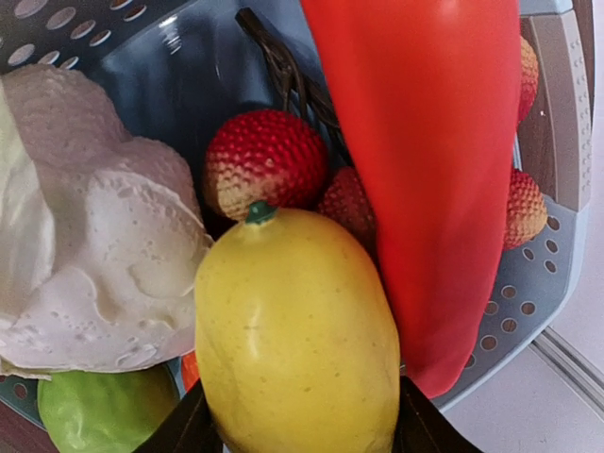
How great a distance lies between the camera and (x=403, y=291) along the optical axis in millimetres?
72

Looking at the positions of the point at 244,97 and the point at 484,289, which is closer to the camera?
the point at 484,289

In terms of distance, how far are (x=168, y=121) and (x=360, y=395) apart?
119 millimetres

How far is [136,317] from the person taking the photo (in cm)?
7.5

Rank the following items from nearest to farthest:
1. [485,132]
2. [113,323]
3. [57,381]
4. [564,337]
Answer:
[485,132]
[113,323]
[57,381]
[564,337]

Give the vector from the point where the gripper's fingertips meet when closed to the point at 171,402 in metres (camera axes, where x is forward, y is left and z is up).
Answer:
(0.037, 0.067, -0.032)

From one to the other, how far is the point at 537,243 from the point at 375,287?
0.119m

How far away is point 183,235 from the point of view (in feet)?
0.245

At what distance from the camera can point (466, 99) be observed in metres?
0.045

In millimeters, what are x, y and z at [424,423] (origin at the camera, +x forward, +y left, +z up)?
(63, -28, -48)

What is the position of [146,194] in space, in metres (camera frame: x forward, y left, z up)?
(0.064, 0.035, 0.006)

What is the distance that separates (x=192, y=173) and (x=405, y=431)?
0.123 m

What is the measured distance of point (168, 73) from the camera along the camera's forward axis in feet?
0.365

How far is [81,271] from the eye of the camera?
0.058 m

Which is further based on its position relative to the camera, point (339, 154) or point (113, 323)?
point (339, 154)

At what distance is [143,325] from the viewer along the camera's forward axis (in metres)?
0.078

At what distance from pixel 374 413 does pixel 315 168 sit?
6.7 cm

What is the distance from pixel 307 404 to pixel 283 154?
2.42 inches

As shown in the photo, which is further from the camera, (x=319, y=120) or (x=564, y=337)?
(x=564, y=337)

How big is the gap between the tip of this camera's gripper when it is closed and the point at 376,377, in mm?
38

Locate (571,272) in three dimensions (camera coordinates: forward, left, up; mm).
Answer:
(117, -128, -23)

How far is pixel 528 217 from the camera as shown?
0.323 feet

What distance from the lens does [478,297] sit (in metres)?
0.071

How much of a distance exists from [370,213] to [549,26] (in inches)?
3.39

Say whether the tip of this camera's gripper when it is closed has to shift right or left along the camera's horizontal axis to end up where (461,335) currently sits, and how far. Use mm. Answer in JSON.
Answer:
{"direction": "right", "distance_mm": 41}

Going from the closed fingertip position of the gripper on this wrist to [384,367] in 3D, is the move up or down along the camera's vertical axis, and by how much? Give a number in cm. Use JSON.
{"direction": "up", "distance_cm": 2.2}

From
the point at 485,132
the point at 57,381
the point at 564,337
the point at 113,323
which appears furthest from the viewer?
the point at 564,337
